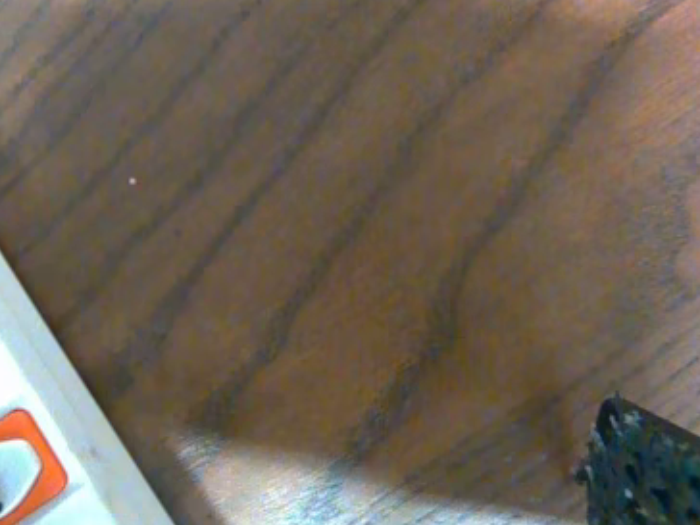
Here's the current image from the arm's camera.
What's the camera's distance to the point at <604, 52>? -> I'd estimate 11.2 centimetres.
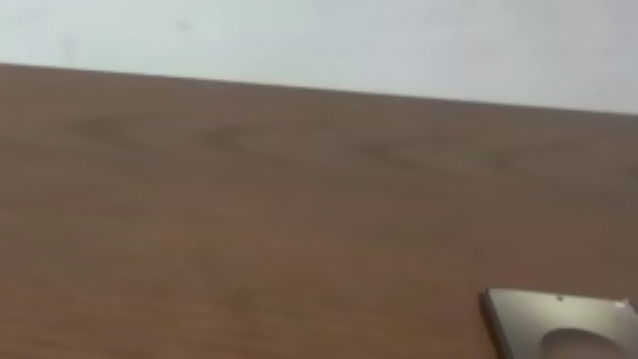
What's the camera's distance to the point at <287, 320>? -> I'd estimate 37.5 centimetres.
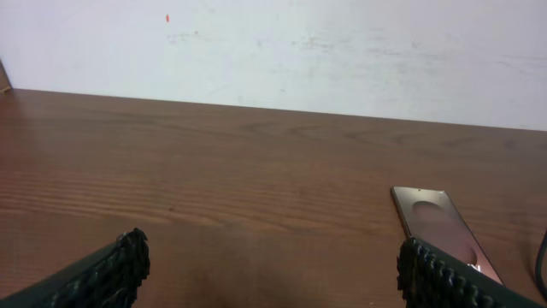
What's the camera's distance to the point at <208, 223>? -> I'd estimate 31.7 centimetres.
